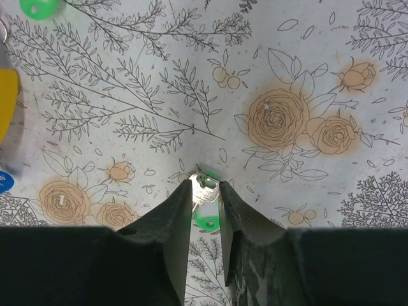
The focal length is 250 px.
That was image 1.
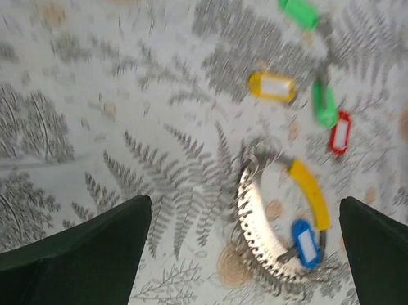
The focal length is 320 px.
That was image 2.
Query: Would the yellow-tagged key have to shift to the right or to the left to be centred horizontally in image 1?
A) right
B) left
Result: A) right
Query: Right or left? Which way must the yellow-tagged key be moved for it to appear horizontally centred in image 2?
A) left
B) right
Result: A) left
